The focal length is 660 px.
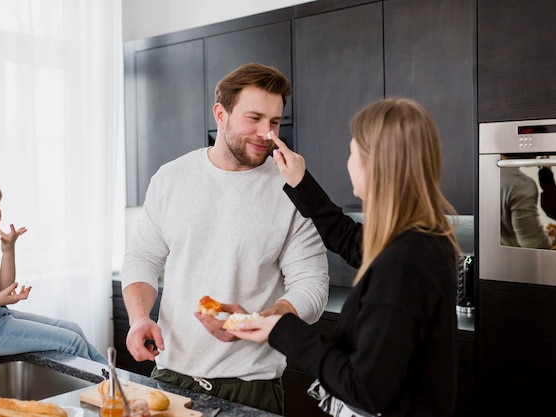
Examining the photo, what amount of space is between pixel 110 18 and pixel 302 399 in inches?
100

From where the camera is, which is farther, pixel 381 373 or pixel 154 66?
pixel 154 66

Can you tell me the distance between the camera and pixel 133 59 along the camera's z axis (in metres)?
4.16

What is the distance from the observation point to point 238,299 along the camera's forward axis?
187 centimetres

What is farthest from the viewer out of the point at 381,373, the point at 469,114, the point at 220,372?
the point at 469,114

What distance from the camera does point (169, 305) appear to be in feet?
6.37

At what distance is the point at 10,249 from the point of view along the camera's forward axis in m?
2.44

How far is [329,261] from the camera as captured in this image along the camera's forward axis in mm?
3659

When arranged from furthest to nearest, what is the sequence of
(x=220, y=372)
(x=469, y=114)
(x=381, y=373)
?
1. (x=469, y=114)
2. (x=220, y=372)
3. (x=381, y=373)

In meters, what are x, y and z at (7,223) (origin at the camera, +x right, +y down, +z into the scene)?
(-1.47, 0.08, 3.55)

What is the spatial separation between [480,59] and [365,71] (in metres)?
0.70

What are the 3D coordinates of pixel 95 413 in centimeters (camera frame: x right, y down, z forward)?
(-42, 48, 153)

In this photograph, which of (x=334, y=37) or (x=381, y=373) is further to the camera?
(x=334, y=37)

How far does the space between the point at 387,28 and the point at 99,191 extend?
1992 millimetres

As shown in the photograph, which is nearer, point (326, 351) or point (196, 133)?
point (326, 351)

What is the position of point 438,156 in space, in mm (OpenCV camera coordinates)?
(329, -107, 1357)

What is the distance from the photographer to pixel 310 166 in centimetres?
337

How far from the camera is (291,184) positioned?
6.04 ft

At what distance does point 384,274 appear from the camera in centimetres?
126

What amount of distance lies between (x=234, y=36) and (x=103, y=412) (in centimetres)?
267

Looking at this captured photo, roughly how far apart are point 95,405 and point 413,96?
2.02 meters

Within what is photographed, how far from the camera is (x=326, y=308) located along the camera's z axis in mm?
3077

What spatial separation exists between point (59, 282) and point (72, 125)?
0.93m
